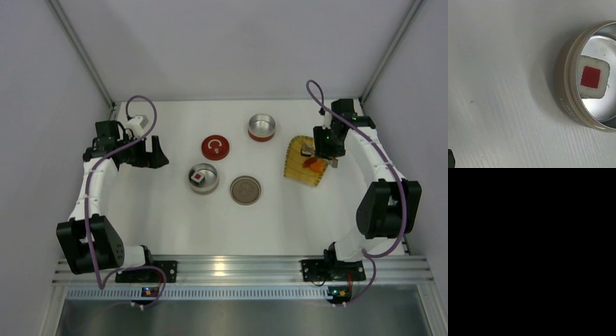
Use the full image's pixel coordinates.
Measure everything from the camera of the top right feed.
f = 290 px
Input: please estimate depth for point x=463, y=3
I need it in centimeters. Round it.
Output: 29 cm
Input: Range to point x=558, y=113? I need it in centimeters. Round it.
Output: 32 cm
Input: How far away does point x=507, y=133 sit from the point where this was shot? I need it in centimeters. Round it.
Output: 30 cm
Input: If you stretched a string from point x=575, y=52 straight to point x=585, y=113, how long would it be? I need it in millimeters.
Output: 62 mm
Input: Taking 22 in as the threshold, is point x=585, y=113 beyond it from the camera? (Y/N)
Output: N
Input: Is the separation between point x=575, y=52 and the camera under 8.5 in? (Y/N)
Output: N
